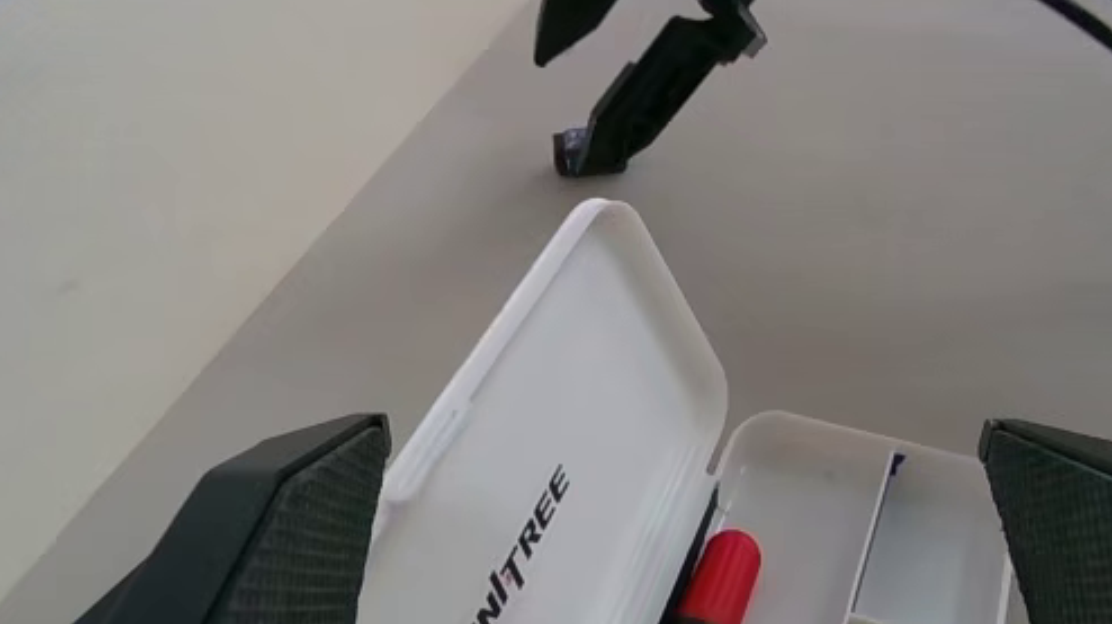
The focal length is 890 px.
width of the red cap at (719,577) (mm) = 16
